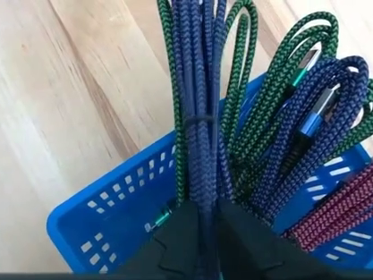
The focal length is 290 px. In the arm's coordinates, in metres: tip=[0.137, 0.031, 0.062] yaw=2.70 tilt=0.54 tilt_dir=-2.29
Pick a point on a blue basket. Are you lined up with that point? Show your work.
Blue basket: at (103, 227)
Spot straight below the gripper: (177, 210)
Gap right in the picture: about -0.045 m
Gap up in the picture: about -0.009 m
Picture right, in the arm's axes = (cos(yaw), sin(yaw)) = (cos(2.70), sin(2.70)) = (-0.904, 0.427)
Picture up, in the arm's axes = (-sin(yaw), cos(yaw)) = (-0.427, -0.904)
Move = gap right * picture right + gap up * picture up = -0.045 * (-0.904, 0.427) + (-0.009) * (-0.427, -0.904) = (0.045, -0.011) m
New position = tip + move = (0.137, 0.031) + (0.045, -0.011) = (0.182, 0.020) m
Distance to move = sqrt(0.045^2 + (-0.011)^2) = 0.046 m
Lined up (within 0.02 m)? 0.046 >= 0.02, so no
